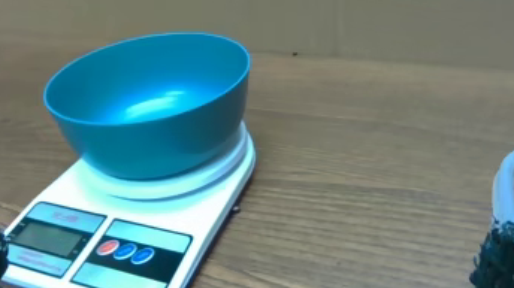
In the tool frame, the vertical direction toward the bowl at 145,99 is down.
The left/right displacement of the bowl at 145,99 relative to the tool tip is 99 millimeters left.
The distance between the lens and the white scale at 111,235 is 348 millimeters.
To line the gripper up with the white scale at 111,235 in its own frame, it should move 98 millimeters left and 179 millimeters down.
